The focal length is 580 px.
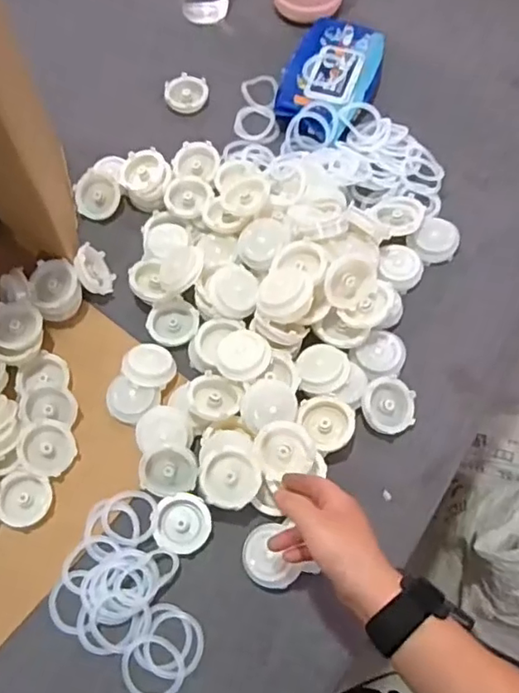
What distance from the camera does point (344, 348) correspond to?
2.090 feet

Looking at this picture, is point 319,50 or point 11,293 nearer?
point 11,293

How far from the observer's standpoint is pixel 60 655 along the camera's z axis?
51.2 cm

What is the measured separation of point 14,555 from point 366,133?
0.661 m

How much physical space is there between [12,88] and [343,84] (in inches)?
18.92

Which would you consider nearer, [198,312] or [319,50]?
[198,312]

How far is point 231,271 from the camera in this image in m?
0.638

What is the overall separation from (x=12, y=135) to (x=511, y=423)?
1.127 m

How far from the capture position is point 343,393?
2.050 feet

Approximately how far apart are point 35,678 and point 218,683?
173mm

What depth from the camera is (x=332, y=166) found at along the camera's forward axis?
751mm

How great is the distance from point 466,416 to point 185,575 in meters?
0.339

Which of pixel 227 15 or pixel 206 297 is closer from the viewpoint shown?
pixel 206 297

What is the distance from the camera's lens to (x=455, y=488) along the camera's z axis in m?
0.957

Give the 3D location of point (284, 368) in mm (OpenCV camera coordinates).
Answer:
(24, 26, 620)

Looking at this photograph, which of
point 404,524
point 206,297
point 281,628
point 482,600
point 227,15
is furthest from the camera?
point 227,15

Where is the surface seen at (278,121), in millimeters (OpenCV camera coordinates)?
(22, -297, 820)

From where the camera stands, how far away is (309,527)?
1.407 ft

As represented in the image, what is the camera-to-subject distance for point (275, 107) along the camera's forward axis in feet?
2.705

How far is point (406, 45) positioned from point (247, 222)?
0.452m

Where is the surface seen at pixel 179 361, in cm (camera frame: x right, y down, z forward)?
(-9.2, 1.8, 65.5)

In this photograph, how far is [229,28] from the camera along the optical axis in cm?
93.7

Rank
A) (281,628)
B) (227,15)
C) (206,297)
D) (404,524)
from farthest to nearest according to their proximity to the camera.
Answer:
(227,15) > (206,297) > (404,524) > (281,628)
